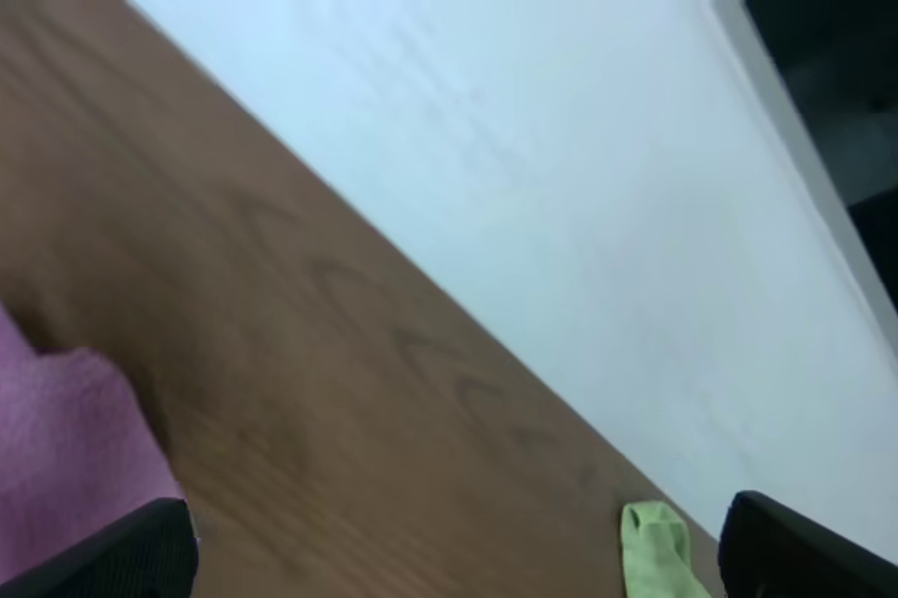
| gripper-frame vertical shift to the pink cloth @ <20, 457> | down: 7.2 centimeters |
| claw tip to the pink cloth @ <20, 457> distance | 20.6 centimeters |
